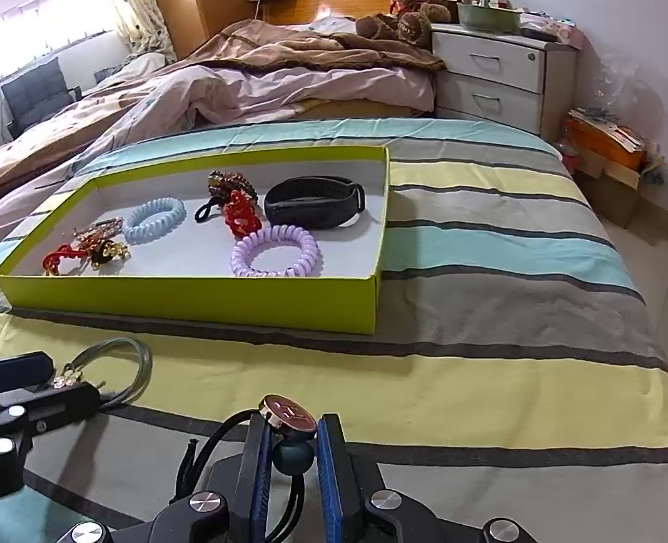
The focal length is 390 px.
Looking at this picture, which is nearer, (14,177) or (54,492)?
(54,492)

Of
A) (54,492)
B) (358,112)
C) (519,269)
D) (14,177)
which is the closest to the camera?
(54,492)

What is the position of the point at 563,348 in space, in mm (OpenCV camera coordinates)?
(111, 32, 159)

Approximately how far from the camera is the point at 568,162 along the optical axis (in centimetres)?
109.1

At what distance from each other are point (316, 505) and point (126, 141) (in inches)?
30.52

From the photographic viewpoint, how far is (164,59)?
228.6cm

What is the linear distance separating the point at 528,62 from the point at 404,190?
3.265 ft

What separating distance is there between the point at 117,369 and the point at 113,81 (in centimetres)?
274.0

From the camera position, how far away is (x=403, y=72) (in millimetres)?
1086

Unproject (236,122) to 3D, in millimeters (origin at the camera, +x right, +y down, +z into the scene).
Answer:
(-227, -374, 879)

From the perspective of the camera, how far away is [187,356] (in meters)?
0.176

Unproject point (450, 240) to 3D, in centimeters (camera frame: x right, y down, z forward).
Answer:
(7.1, -2.0, 22.9)

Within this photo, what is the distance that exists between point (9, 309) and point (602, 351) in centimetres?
39.1

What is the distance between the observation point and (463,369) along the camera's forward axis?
0.158m

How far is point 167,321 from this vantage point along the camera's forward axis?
0.195 meters

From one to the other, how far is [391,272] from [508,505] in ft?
0.436

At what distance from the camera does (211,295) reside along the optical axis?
0.573ft

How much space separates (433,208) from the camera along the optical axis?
0.260 m

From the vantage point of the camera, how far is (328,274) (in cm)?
21.1

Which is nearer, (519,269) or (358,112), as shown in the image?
(519,269)

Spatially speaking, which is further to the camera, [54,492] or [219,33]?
[219,33]

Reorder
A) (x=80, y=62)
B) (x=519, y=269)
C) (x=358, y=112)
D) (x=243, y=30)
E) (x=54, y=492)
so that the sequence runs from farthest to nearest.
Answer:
(x=80, y=62) > (x=243, y=30) > (x=358, y=112) > (x=519, y=269) > (x=54, y=492)

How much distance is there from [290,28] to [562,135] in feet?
4.710
